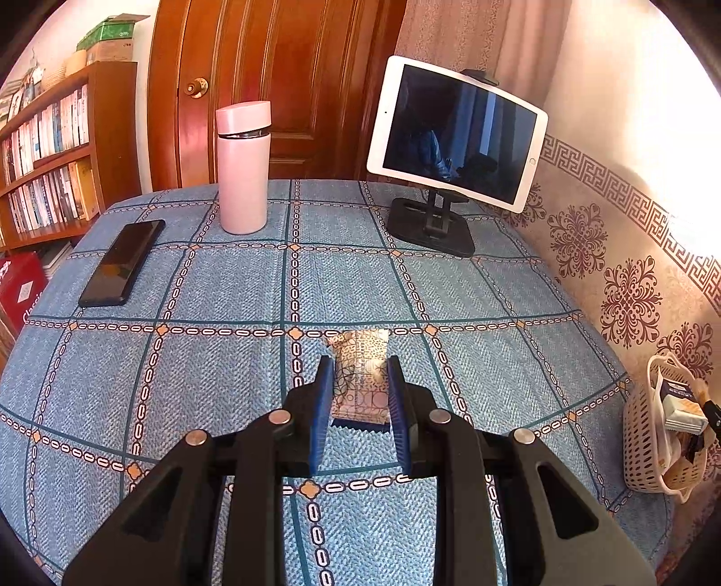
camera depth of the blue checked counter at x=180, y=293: 23.8 centimetres
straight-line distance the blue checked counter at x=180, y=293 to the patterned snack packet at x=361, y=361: 21.6 centimetres
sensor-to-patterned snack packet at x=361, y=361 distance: 12.1 centimetres
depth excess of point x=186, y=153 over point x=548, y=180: 34.2 centimetres
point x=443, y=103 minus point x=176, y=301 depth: 4.5 centimetres
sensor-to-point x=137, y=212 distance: 33.5 centimetres
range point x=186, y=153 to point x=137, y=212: 55.7 centimetres
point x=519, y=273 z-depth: 37.3 centimetres
